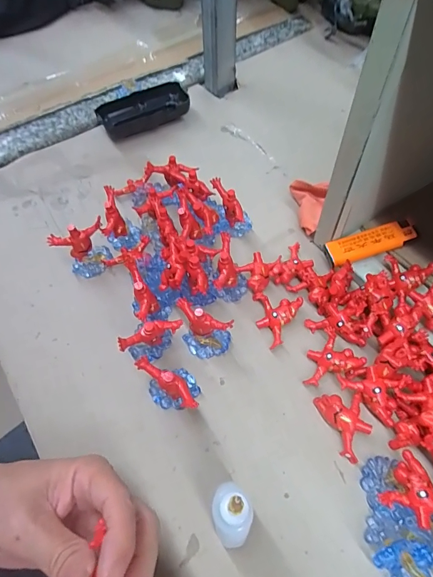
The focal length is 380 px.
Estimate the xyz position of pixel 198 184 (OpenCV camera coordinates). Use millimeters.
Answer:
(-18, -100, 368)

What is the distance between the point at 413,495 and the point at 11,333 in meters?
0.328

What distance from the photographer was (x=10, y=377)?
30.8 cm

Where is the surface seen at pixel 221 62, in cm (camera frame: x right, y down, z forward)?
(0.7, -27.8, 47.1)

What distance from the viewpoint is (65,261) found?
0.367 m

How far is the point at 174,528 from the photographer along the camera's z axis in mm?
255

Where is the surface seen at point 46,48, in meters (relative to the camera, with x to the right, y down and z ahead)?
(-0.249, -0.352, 0.561)

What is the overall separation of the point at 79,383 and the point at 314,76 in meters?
0.503

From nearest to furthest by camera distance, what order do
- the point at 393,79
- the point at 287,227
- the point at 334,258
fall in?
1. the point at 393,79
2. the point at 334,258
3. the point at 287,227

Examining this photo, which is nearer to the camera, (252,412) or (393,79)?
(393,79)

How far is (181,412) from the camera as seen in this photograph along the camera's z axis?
0.968ft

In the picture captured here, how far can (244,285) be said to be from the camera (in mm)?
347

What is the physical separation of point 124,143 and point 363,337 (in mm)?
345

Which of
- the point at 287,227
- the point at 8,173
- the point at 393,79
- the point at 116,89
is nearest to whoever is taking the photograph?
the point at 393,79

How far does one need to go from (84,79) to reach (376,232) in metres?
0.422

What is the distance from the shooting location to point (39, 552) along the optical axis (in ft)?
0.615

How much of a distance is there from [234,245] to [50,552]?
10.68 inches

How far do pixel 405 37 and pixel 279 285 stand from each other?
0.662 feet

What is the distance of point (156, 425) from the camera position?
0.953ft

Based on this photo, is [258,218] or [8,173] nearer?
[258,218]

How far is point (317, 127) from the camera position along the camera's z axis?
53.2 centimetres

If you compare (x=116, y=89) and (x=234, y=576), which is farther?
(x=116, y=89)

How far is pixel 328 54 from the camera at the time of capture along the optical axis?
0.542 metres
